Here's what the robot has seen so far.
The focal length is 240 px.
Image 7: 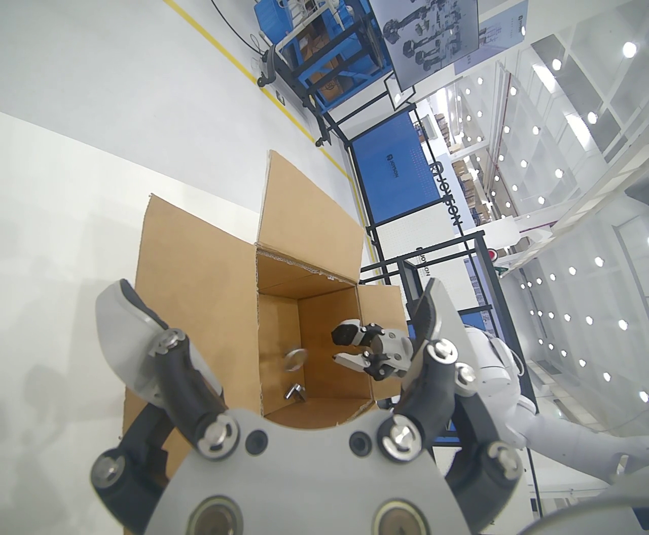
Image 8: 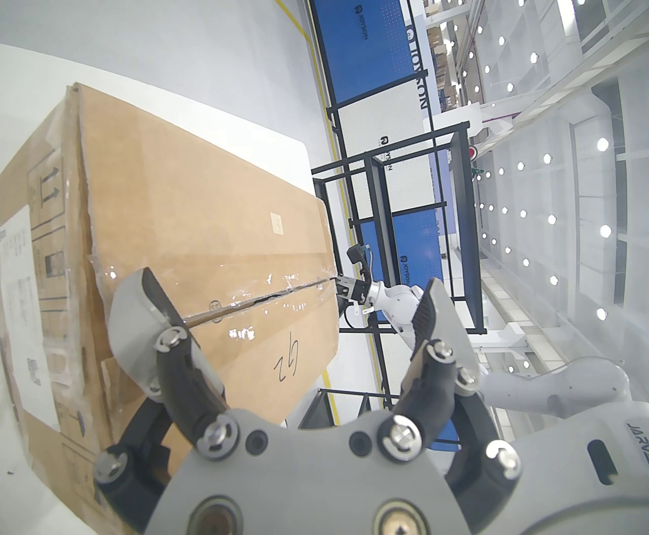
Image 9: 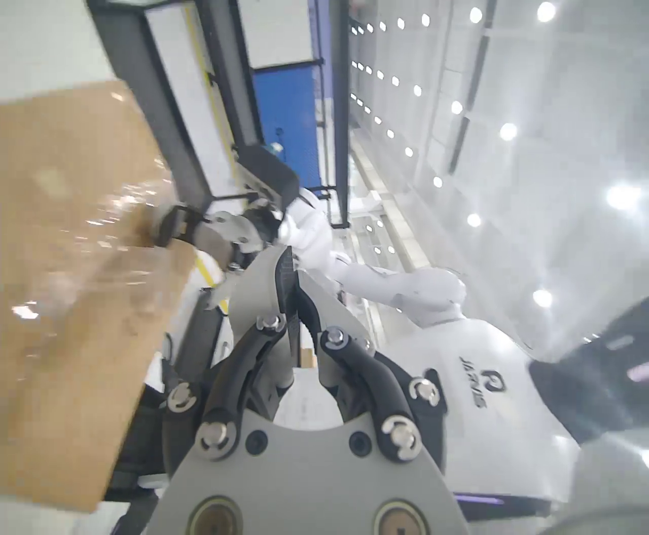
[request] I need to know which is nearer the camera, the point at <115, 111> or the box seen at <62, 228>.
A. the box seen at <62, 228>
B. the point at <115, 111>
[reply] A
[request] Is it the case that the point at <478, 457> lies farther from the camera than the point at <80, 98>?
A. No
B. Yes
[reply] B
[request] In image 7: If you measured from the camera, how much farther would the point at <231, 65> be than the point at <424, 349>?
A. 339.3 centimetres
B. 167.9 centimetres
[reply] B
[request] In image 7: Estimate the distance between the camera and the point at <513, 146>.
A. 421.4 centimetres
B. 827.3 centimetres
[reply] A
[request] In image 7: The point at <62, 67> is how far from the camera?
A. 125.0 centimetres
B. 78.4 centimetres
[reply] B
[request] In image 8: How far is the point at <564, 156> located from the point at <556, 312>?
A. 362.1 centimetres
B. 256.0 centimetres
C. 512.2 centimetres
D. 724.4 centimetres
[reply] B
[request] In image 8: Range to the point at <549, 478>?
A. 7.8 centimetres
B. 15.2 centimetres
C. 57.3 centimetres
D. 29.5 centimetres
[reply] D
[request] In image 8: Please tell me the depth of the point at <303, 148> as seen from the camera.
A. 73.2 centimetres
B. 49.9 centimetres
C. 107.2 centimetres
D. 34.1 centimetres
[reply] A
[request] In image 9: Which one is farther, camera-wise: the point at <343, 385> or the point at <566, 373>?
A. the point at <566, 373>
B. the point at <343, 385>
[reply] A
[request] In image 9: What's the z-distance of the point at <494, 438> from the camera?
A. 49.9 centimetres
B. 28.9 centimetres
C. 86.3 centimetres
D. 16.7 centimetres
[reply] B
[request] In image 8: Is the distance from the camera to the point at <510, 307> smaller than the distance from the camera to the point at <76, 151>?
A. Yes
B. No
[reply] B
